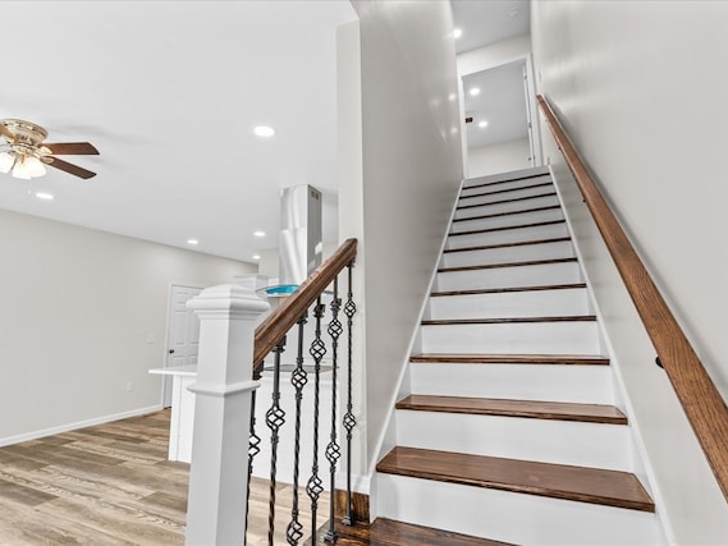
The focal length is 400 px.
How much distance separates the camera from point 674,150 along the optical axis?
37.9 inches

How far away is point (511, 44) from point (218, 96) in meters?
4.66

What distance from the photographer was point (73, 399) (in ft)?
15.7

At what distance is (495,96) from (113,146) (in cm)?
535

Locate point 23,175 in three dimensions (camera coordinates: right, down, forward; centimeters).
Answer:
(-219, -62, 247)

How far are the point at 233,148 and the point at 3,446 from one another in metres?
4.12

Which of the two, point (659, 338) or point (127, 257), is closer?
point (659, 338)

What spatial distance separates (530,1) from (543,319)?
4.55 m

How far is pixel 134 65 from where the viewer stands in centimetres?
199

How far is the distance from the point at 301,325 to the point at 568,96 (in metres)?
2.22

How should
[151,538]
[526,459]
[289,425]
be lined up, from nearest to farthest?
[526,459] → [151,538] → [289,425]

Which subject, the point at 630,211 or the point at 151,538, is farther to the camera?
the point at 151,538

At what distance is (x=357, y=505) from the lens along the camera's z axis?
4.65ft

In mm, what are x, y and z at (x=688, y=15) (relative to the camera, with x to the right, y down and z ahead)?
(674, -535, 855)

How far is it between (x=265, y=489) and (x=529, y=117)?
17.2ft

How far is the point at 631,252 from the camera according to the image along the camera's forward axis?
1107 mm

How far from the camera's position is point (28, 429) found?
434 centimetres

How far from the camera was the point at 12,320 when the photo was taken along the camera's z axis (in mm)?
4269

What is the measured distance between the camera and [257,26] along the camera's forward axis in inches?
70.4

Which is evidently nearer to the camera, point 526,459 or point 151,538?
point 526,459

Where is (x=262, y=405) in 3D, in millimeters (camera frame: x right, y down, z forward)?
(-795, 1039, 3075)

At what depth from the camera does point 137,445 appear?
13.4 feet

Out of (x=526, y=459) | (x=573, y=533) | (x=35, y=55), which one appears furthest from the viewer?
(x=35, y=55)
